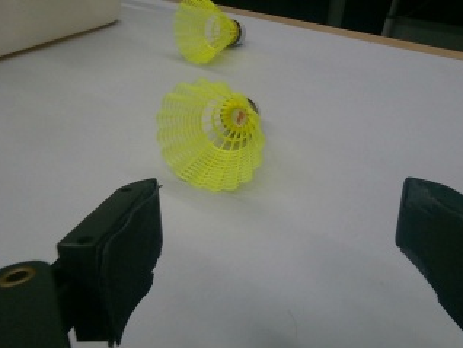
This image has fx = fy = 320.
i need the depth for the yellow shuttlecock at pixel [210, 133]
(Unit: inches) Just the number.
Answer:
8.6
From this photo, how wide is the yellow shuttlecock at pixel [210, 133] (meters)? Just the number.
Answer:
0.062
